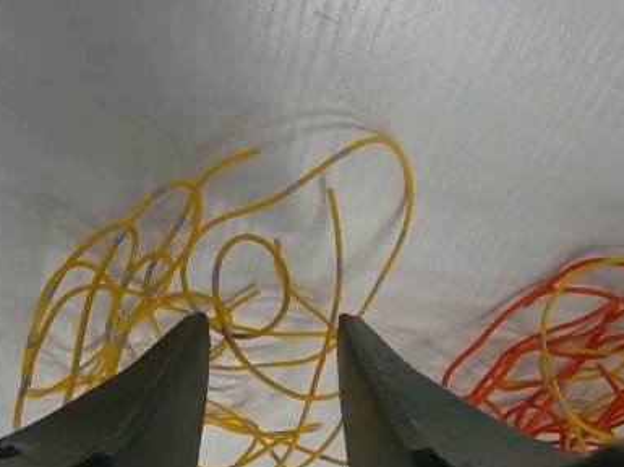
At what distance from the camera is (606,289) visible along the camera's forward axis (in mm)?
204

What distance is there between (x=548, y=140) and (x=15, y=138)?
12.8 centimetres

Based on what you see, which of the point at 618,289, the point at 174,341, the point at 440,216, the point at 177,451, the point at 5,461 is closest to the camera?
the point at 5,461

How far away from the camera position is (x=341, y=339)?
0.14 metres

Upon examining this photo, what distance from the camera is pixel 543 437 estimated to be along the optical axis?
236 millimetres

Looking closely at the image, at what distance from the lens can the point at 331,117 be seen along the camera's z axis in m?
0.15

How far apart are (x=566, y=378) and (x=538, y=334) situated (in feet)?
0.09

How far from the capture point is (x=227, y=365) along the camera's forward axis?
18.1cm

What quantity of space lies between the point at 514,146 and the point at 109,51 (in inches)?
3.97

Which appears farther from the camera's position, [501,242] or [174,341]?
[501,242]

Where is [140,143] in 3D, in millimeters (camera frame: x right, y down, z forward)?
(-38, -20, 138)

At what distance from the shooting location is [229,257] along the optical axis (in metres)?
0.16

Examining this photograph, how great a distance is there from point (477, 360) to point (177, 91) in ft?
0.43

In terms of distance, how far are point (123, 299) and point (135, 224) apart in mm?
22

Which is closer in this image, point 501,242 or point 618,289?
point 501,242

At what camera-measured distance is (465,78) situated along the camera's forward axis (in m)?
0.15

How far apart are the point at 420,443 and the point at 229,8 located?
0.304ft

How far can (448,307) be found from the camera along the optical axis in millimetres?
190

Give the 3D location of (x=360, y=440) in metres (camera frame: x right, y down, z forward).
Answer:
(0.008, 0.034, 0.104)

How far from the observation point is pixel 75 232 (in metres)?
0.15

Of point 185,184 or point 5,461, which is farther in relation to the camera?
point 185,184

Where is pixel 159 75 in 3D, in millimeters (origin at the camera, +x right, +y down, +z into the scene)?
(-32, -33, 132)

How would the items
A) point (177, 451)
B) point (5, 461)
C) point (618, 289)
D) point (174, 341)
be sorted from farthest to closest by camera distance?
1. point (618, 289)
2. point (174, 341)
3. point (177, 451)
4. point (5, 461)
